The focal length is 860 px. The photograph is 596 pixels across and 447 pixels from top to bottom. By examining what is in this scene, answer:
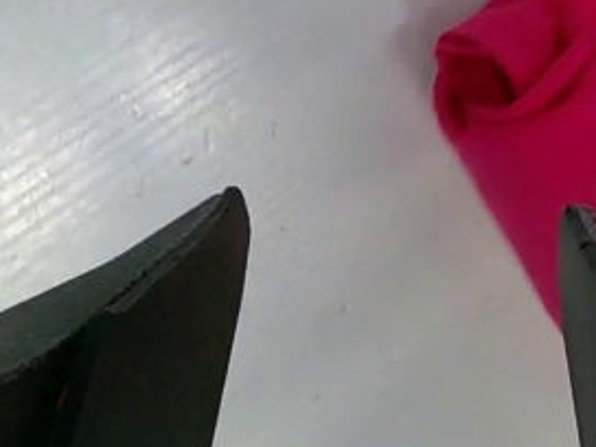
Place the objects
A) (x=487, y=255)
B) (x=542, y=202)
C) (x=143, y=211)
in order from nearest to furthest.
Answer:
(x=143, y=211), (x=542, y=202), (x=487, y=255)

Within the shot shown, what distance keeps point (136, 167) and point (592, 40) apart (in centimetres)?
14.5

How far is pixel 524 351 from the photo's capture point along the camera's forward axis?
330mm

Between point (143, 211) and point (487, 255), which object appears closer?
point (143, 211)

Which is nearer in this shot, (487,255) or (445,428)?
(487,255)

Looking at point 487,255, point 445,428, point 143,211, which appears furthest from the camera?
point 445,428

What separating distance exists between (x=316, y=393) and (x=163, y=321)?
0.204 m

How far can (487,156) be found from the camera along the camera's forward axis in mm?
267

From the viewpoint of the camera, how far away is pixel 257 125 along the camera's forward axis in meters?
0.253

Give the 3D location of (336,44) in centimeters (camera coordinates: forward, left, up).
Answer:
(24.7, -1.1, 5.2)

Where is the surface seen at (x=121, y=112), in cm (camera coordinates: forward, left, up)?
(24.0, 4.7, 3.0)

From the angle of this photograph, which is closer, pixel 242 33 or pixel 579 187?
pixel 242 33

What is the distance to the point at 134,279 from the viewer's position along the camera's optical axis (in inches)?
4.30

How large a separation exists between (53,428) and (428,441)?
27.1 cm

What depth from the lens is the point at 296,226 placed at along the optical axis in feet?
0.896

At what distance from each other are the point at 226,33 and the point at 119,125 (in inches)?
1.50

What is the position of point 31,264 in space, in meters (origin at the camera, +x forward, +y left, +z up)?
(0.254, 0.073, -0.010)

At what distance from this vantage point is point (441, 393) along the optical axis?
0.327 m

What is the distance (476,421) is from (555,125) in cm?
13.3

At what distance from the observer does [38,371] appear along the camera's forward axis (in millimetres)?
82

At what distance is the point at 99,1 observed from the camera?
0.734 feet

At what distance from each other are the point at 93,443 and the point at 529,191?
20.8 centimetres

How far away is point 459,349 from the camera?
319 millimetres
